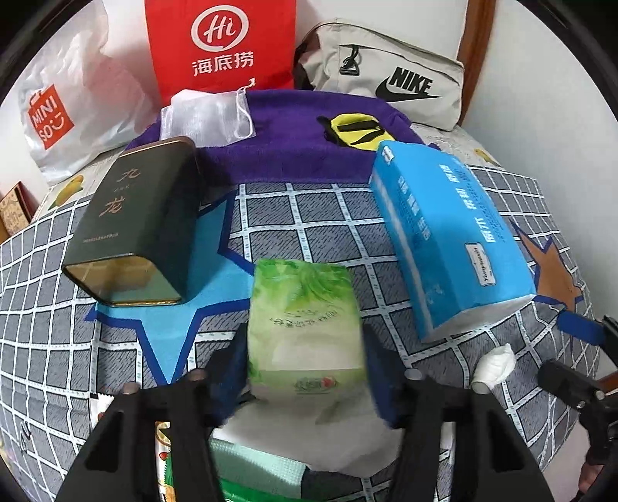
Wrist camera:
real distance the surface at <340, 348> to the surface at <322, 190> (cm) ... 15.2
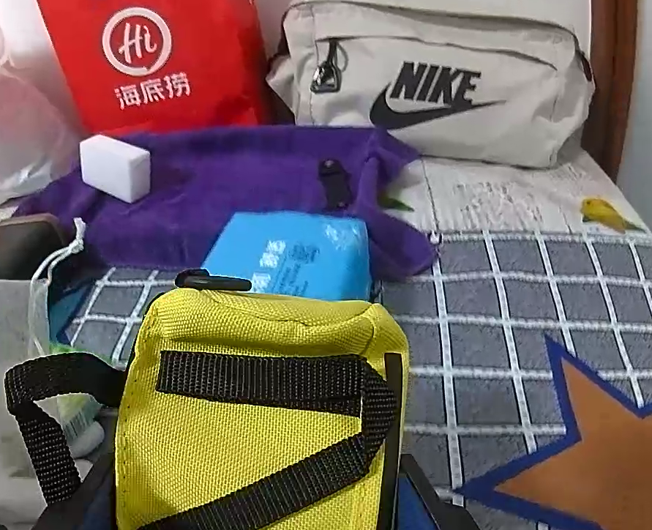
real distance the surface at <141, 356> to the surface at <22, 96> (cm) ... 53.4
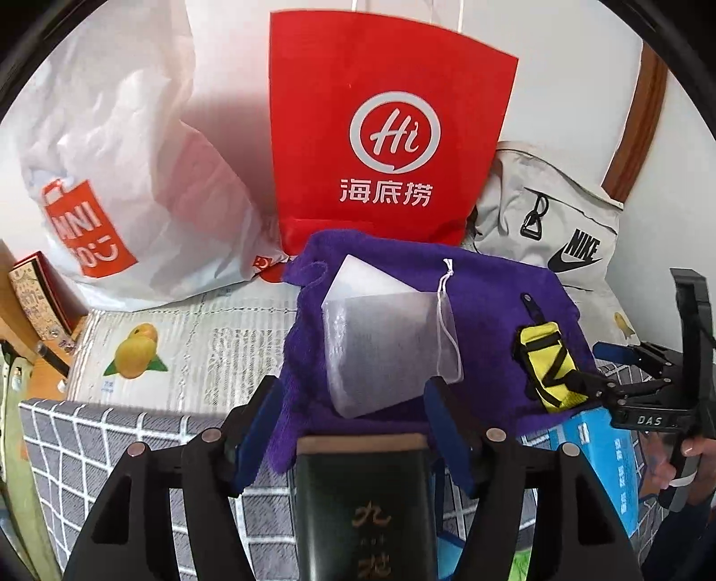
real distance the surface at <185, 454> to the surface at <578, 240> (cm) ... 46.2
